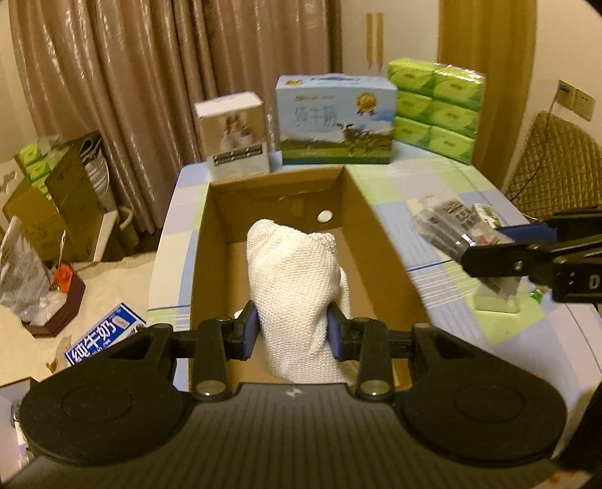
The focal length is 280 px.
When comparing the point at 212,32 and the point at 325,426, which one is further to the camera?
the point at 212,32

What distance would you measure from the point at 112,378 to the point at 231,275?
0.388 metres

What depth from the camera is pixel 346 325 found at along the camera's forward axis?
111 millimetres

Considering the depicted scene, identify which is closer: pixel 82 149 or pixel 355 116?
pixel 355 116

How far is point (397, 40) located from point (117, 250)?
1498mm

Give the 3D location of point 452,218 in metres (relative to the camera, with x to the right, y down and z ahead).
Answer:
(0.104, -0.014, 0.162)

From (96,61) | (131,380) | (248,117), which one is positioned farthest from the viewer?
(96,61)

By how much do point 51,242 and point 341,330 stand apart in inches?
44.83

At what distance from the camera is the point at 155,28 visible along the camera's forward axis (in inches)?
37.81

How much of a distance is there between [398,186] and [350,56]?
944mm

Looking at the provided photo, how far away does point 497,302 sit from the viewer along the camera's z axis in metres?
0.360

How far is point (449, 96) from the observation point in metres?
0.573

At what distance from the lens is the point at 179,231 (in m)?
0.523

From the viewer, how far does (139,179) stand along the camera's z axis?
1.472 meters

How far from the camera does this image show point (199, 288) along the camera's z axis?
0.282m

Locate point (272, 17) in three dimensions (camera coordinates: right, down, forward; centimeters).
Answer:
(-10.1, -108.7, 106.0)

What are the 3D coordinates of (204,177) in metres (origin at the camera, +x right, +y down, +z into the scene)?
(-0.222, -0.153, 0.662)

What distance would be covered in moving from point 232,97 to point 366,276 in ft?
1.550

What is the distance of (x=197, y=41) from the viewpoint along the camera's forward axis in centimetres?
106.7

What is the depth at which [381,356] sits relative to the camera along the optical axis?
0.241 feet

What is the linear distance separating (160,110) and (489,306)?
157.6cm

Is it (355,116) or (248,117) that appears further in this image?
(355,116)

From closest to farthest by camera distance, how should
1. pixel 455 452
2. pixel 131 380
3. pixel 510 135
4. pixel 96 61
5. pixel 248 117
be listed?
pixel 455 452, pixel 131 380, pixel 248 117, pixel 510 135, pixel 96 61
